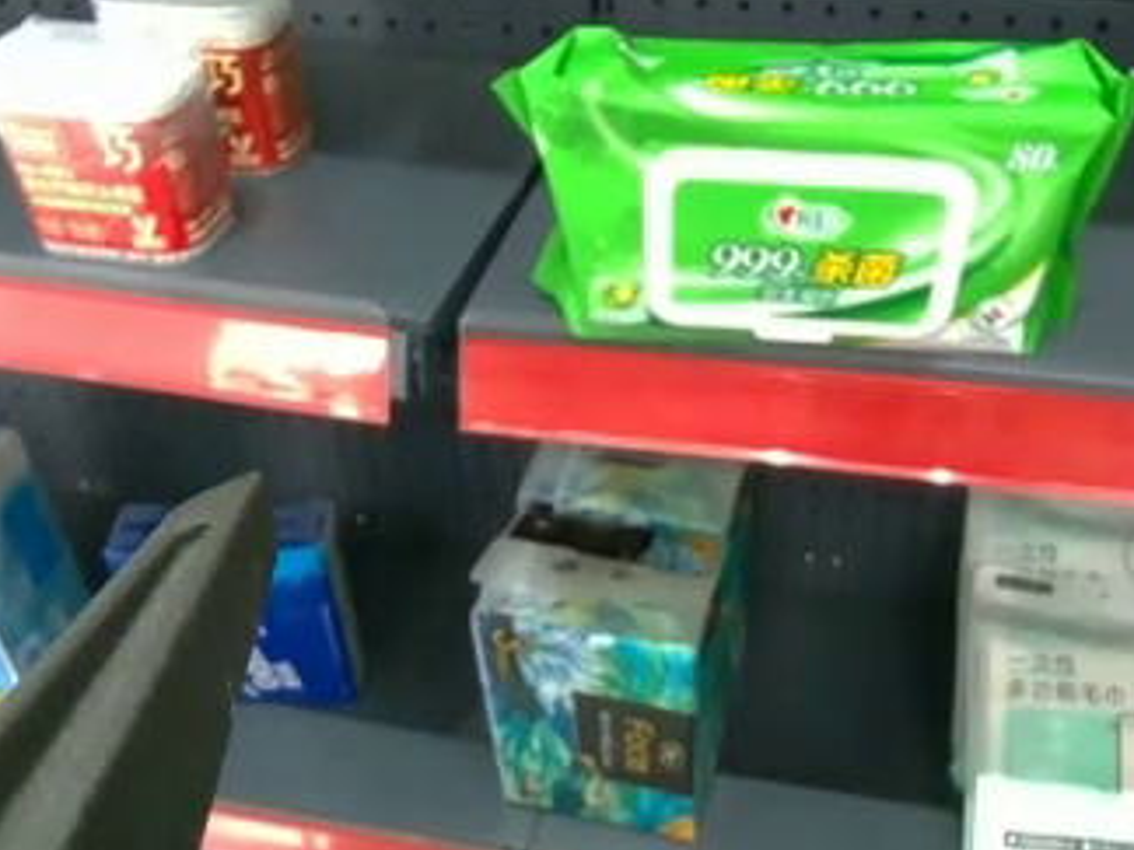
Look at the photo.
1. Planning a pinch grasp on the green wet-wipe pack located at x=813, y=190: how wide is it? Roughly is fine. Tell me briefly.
The physical width of the green wet-wipe pack located at x=813, y=190 comes out to 11cm.
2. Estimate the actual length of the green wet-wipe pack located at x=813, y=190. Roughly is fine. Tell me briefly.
The actual length of the green wet-wipe pack located at x=813, y=190 is close to 19cm.
